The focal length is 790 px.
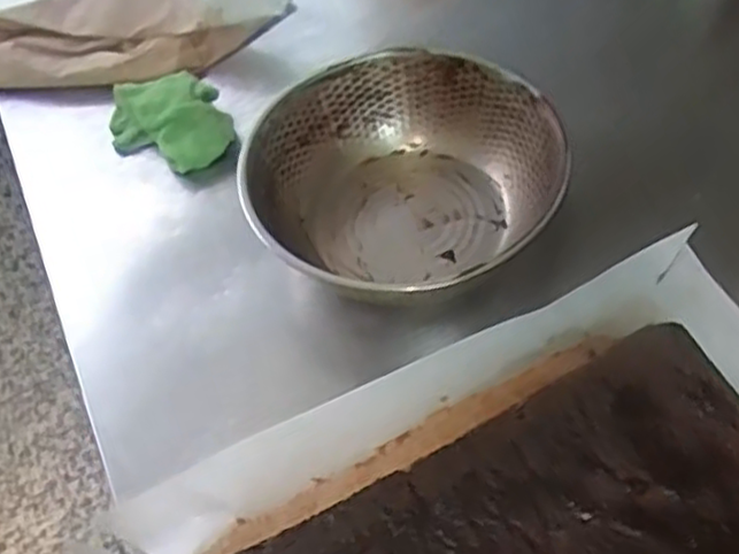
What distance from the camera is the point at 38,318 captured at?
176.3cm

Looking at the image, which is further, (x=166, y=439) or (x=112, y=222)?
(x=112, y=222)

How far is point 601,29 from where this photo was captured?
0.924 meters

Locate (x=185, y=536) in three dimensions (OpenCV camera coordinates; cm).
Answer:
(-12.5, 17.6, 54.7)

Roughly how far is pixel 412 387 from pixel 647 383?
0.163 m

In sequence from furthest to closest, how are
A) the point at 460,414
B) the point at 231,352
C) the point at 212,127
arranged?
the point at 212,127, the point at 231,352, the point at 460,414

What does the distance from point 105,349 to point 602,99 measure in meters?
0.626

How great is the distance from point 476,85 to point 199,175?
0.896ft

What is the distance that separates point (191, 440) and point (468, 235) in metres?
0.279

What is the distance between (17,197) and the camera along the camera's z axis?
6.575 ft

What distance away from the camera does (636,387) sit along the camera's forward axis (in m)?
0.531

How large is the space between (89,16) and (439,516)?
0.660 meters

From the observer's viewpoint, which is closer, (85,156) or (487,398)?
(487,398)

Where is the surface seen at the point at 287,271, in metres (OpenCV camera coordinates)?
(-0.068, -0.004, 0.665)

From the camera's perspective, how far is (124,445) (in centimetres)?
60.0

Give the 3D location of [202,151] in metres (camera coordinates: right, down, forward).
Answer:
(-0.156, -0.118, 0.753)

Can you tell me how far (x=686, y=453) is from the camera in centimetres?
50.6

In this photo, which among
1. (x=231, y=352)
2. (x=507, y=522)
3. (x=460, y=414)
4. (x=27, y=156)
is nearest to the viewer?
(x=507, y=522)

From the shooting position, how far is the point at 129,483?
1.912 feet

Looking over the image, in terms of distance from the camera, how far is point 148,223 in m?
0.748

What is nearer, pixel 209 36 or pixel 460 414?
pixel 460 414

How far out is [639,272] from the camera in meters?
0.598

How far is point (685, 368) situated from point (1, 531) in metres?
1.349
